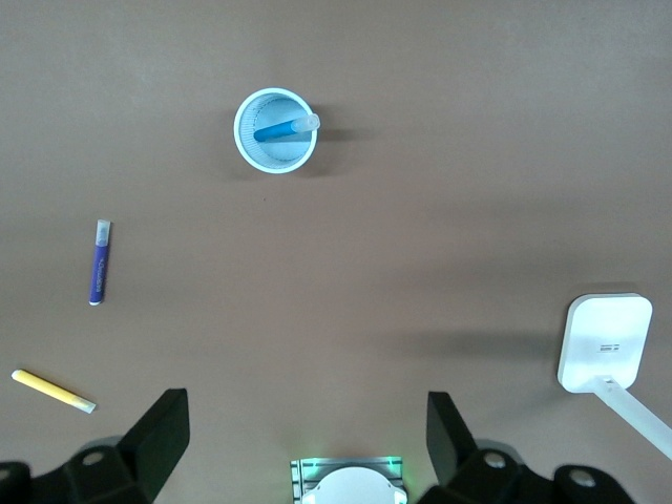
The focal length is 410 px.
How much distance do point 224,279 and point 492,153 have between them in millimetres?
419

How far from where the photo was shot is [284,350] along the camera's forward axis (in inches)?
25.12

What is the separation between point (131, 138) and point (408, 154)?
1.214 ft

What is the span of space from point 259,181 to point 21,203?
33.7 centimetres

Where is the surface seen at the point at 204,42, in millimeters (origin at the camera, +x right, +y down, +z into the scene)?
(-167, -262, 501)

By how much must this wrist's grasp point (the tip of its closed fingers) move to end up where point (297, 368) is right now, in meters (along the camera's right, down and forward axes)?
(-0.054, 0.123, 0.484)

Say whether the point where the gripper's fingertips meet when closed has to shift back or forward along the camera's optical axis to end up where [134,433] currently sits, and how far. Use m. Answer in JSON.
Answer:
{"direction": "back", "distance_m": 0.045}

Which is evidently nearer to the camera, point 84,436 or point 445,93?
point 445,93

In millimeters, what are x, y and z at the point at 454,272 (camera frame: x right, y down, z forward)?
(171, 28, 600)

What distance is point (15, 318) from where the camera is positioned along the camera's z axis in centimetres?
61.7

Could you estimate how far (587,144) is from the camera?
0.54 meters

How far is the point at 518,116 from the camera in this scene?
532 mm

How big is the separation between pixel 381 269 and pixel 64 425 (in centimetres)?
59.6

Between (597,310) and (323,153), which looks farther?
(597,310)

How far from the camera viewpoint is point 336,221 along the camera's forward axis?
22.59 inches

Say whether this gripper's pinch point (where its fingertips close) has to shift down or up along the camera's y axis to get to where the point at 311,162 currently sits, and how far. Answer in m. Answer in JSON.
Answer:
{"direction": "up", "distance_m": 0.183}

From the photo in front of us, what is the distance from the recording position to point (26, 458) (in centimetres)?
70.0

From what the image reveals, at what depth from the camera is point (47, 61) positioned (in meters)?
0.51

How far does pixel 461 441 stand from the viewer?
115mm

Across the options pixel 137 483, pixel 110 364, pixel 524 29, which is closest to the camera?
pixel 137 483

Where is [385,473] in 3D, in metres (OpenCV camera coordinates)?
(0.084, 0.390, 0.718)

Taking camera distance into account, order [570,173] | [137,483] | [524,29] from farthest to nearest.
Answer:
[570,173], [524,29], [137,483]

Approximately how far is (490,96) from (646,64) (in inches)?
7.81

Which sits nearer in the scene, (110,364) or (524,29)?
(524,29)

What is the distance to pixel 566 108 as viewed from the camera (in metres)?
0.53

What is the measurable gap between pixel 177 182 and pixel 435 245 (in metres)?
0.37

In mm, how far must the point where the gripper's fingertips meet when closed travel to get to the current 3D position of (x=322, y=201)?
423
